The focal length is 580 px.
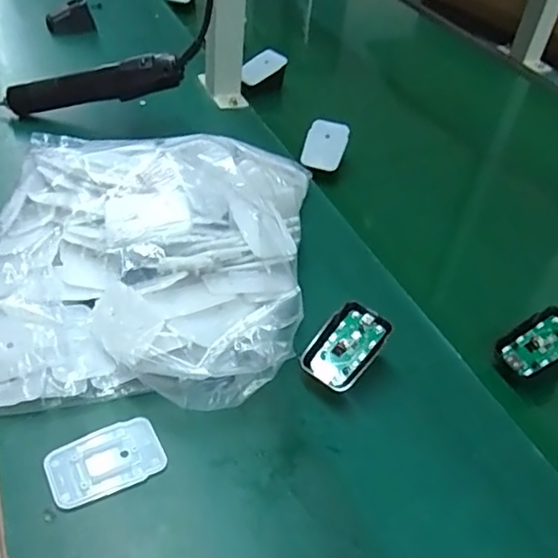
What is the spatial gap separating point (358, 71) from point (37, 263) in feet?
4.845

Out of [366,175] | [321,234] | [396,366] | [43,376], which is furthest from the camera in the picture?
[366,175]

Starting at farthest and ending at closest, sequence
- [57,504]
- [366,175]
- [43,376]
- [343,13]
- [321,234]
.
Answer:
1. [343,13]
2. [366,175]
3. [321,234]
4. [43,376]
5. [57,504]

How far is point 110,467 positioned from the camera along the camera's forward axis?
14.56 inches

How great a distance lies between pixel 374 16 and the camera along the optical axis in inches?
62.38

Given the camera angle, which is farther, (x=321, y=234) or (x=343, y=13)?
(x=343, y=13)

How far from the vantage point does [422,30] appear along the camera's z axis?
1.102m

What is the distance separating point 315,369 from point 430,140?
823mm

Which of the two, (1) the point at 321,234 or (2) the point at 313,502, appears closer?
(2) the point at 313,502

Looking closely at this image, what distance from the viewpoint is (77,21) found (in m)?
0.847

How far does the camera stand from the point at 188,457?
1.254 feet

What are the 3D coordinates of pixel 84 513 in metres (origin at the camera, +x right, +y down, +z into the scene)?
(-0.117, 0.141, 0.347)

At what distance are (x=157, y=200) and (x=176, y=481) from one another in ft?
0.754

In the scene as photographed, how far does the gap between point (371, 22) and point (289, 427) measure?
1.467 meters

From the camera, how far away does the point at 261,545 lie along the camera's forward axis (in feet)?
1.135

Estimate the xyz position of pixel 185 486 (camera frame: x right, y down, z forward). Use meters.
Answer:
(-0.060, 0.132, 0.368)

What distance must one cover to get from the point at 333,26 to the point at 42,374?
4.994 feet

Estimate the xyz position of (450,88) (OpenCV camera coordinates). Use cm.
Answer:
(31.7, -35.3, 106.8)

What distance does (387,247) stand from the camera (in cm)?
122.7

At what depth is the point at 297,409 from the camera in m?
0.421

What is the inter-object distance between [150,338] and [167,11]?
0.783m

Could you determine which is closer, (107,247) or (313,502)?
(313,502)

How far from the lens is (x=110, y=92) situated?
65.2cm
